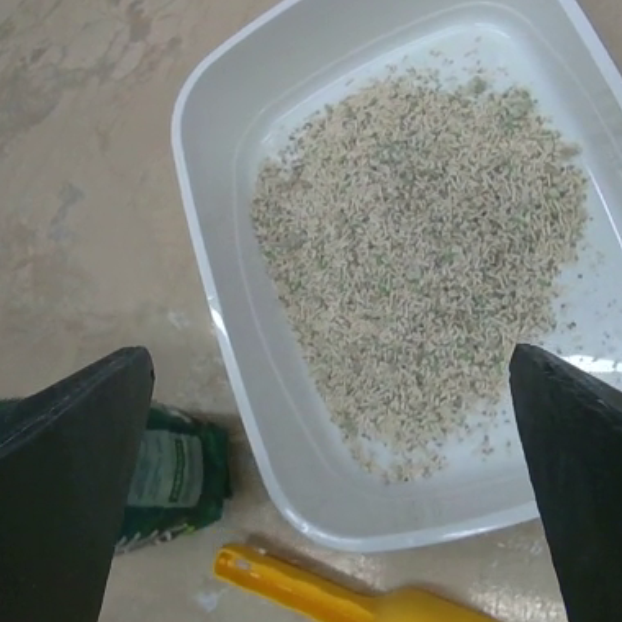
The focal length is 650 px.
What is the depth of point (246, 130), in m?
0.507
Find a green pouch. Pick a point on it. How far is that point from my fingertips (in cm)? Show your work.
Where the fingertips would meet: at (327, 359), depth ≈ 14.9 cm
Green pouch: at (180, 480), depth ≈ 40.8 cm
Ahead = object depth − fingertip depth = 40.8 − 14.9 = 25.9 cm
Right of the fingertips ≈ -9.6 cm
Down from the fingertips ≈ 10.8 cm
Distance = √(ahead² + right² + down²) = √(25.9² + (-9.6)² + 10.8²) = 29.7 cm
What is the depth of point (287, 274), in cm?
48.0
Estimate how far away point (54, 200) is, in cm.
59.8
